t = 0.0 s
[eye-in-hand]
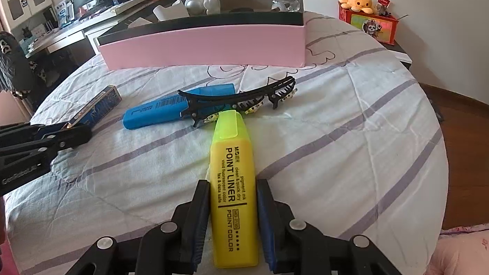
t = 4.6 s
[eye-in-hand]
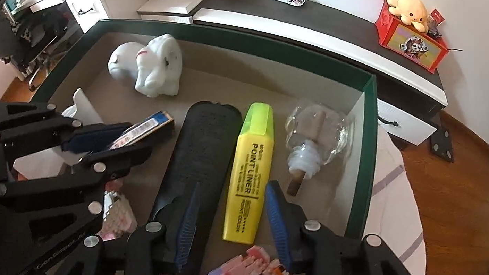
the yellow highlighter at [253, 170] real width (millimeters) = 26
